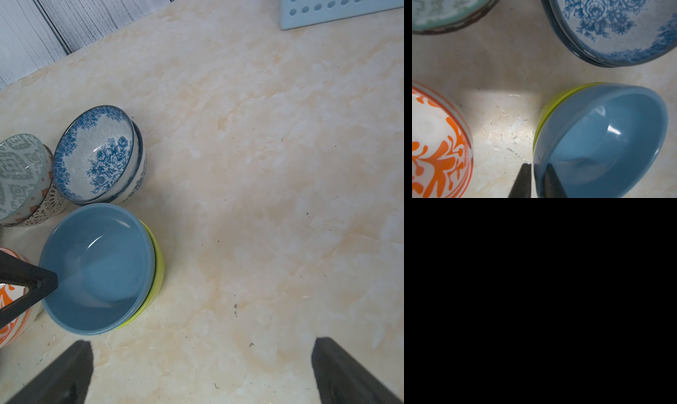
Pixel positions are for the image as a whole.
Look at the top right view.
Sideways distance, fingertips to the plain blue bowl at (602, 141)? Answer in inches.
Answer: Right: 3.0 inches.
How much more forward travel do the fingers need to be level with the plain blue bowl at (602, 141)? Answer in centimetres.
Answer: About 3.7 centimetres.
